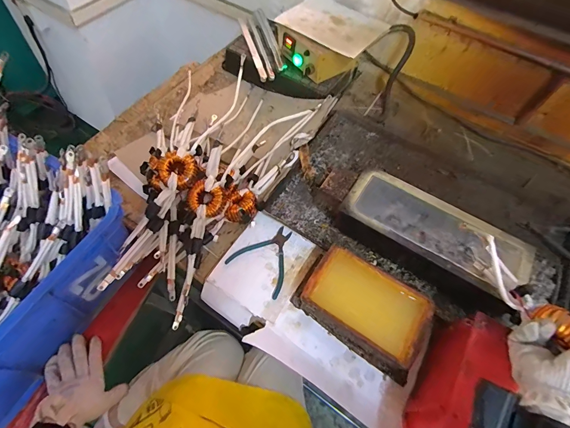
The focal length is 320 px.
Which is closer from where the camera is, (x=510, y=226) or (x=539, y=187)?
(x=510, y=226)

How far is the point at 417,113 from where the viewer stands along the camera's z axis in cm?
95.0

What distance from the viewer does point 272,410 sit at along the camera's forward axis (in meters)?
0.56

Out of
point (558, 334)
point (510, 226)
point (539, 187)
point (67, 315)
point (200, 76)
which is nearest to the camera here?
point (558, 334)

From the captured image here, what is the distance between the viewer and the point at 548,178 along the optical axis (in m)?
0.88

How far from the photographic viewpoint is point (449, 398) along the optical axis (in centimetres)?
46.1

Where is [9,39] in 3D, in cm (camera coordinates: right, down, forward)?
(-105.5, -66.7, 113.7)

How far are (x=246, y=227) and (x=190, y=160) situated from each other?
18.2 centimetres

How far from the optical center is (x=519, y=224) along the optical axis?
30.36 inches

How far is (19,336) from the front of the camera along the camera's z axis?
18.12 inches

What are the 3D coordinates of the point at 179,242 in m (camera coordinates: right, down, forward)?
(-0.227, 0.061, 0.666)

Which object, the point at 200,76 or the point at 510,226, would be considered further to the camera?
the point at 200,76

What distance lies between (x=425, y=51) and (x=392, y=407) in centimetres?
87.9

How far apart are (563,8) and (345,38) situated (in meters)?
0.45

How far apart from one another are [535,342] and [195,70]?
98.9cm

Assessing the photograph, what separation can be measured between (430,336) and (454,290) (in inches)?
4.17

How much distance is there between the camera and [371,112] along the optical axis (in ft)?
3.08

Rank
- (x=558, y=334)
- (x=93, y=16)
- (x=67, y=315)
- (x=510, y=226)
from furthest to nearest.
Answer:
(x=93, y=16), (x=510, y=226), (x=67, y=315), (x=558, y=334)

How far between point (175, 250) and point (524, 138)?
0.93m

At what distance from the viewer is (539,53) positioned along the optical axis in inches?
31.57

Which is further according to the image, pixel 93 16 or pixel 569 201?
pixel 93 16

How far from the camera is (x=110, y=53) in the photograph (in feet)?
4.19

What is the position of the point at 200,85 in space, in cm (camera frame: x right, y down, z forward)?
(-25.5, -38.2, 93.3)
